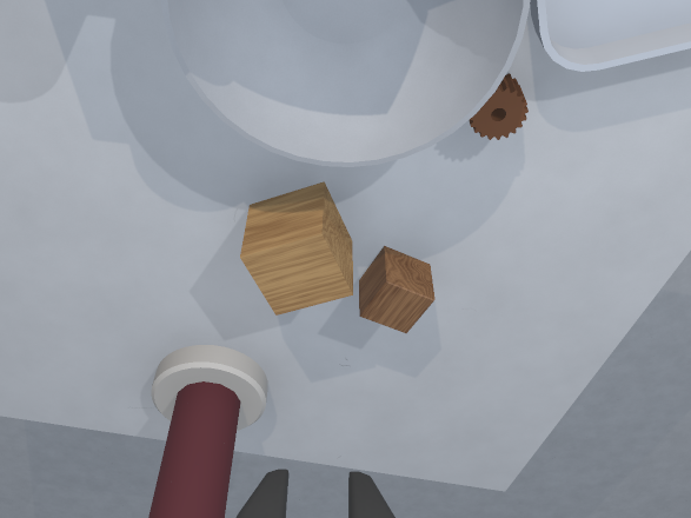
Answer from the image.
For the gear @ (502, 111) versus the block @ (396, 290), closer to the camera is the gear.
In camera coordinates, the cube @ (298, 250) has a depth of 39.9 centimeters.
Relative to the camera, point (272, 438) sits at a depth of 60.9 centimeters.
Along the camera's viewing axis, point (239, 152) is 41.6 centimeters out.
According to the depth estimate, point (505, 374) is 55.1 centimeters from the camera.
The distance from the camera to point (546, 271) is 47.9 centimeters.
